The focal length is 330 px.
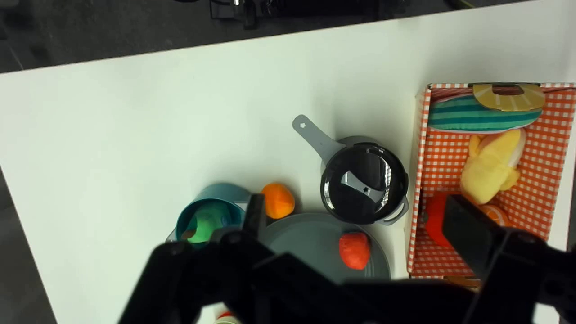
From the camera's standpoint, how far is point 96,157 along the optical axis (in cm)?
53.9

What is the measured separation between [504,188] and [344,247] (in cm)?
25.2

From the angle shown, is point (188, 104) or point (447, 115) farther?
point (188, 104)

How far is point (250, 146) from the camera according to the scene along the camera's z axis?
52.8cm

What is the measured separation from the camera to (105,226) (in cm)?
57.2

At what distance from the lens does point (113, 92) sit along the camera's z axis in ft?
1.673

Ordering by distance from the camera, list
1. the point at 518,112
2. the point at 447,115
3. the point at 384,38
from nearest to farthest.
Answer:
the point at 518,112, the point at 447,115, the point at 384,38

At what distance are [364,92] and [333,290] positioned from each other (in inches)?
17.71

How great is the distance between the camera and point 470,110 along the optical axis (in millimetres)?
415

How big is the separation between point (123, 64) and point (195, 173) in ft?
0.651

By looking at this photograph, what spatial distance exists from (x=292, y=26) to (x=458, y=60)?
775 mm

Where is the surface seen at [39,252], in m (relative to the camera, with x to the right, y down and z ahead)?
(-0.445, 0.159, 0.589)

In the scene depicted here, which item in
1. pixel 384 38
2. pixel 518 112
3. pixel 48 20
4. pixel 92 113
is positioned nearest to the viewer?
pixel 518 112

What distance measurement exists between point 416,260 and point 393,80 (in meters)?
0.270

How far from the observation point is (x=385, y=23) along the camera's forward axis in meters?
0.474

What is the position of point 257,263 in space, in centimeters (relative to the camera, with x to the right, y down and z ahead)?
(-0.9, 2.9, 9.6)

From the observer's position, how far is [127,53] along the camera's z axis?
4.275ft

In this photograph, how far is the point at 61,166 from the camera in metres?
0.544

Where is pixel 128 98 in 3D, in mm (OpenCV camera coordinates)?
(-249, -100, 512)

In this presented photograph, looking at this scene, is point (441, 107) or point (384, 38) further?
point (384, 38)

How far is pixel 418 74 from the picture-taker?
0.491 metres

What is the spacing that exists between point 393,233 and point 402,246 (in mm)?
29
